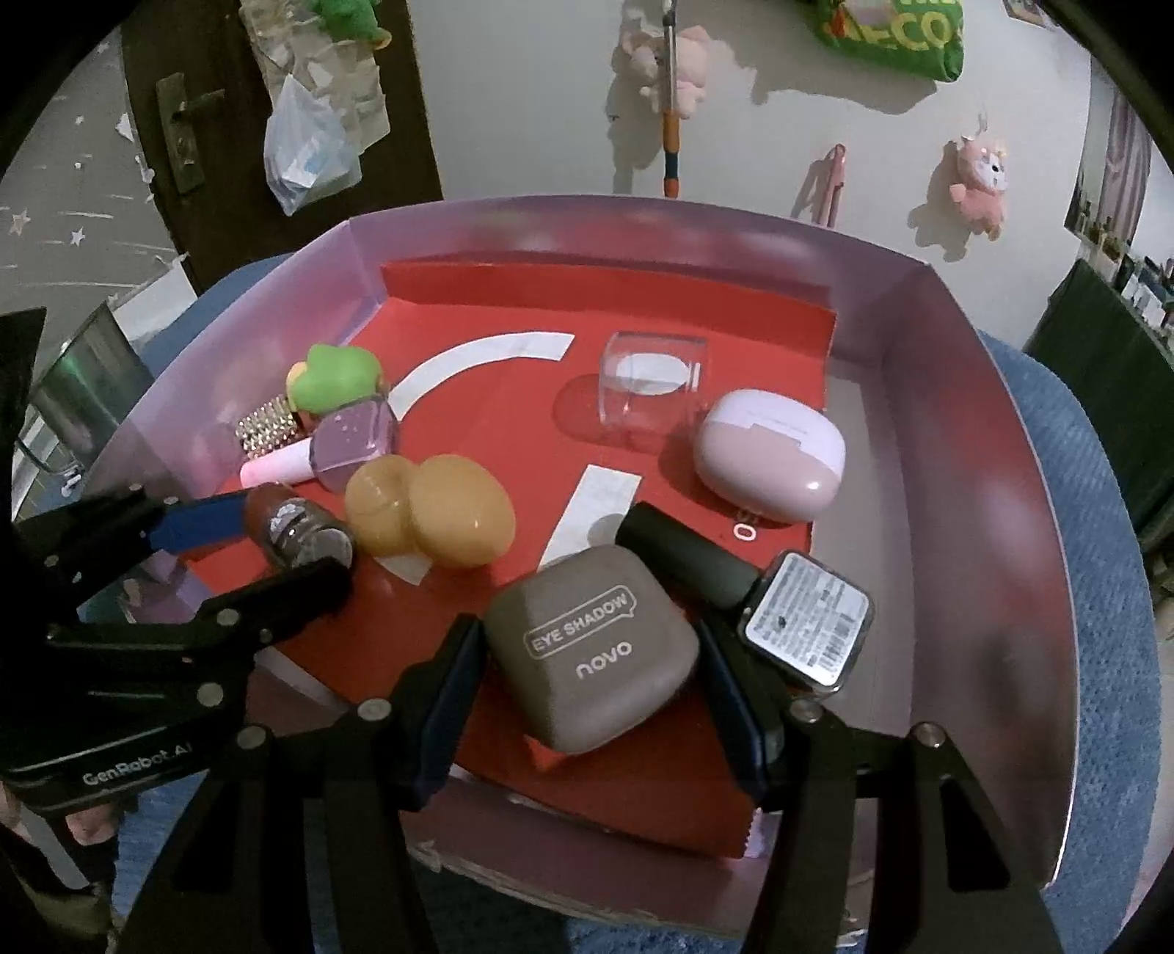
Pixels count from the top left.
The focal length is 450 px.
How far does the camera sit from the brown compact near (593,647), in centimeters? 10.5cm
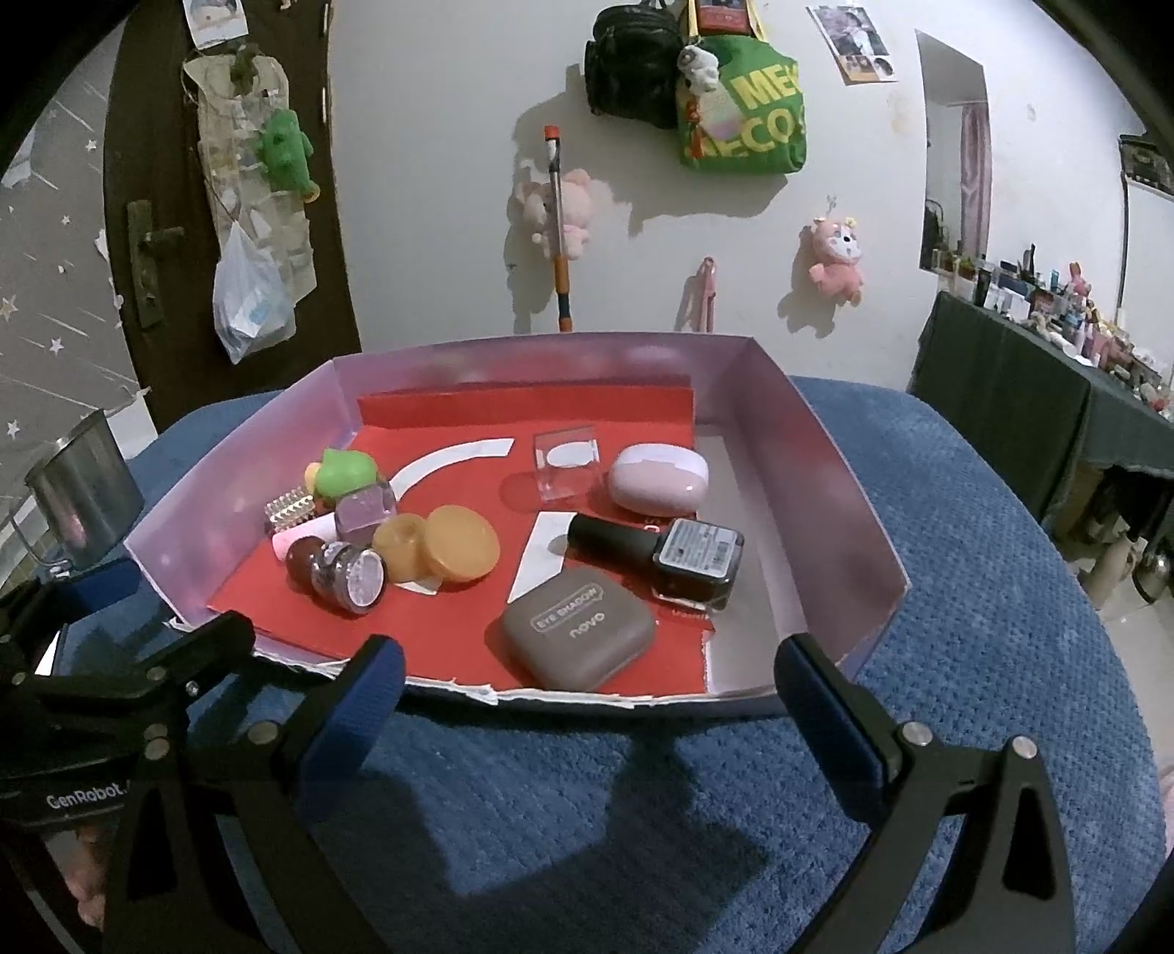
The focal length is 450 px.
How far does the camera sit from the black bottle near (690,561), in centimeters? 17.6cm
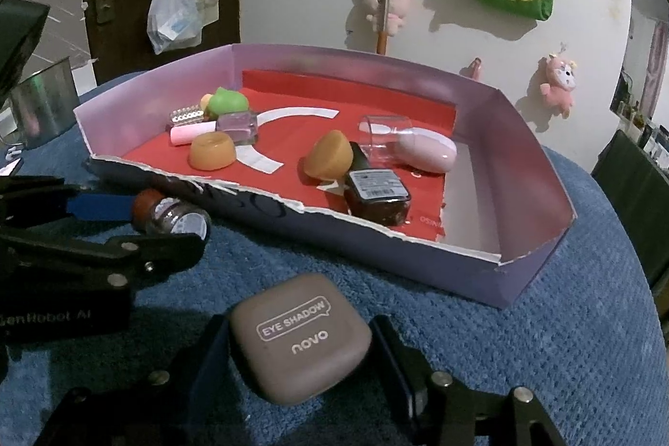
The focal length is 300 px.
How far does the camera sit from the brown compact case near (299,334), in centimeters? 10.5cm
